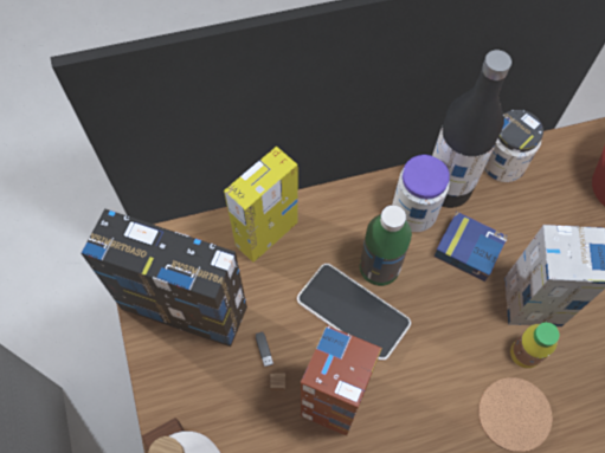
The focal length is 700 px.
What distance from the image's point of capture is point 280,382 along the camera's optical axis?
0.932 m

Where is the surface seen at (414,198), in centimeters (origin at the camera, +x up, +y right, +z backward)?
(3.9, 15.5, -96.3)

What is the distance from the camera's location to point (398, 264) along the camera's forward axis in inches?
37.48

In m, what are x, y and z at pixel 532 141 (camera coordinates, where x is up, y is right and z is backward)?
(0.123, 0.332, -1.003)

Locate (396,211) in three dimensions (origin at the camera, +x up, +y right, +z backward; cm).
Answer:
(1.9, 11.8, -87.9)

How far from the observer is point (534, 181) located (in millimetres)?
1090

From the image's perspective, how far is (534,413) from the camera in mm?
929

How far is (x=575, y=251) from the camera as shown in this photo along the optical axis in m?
0.842

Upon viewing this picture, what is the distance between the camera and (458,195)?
103.4cm

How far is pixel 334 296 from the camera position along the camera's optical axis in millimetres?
998

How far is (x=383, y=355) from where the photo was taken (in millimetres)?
960

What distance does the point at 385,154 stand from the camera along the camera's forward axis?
154.8 cm

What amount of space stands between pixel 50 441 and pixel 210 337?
70.2 centimetres
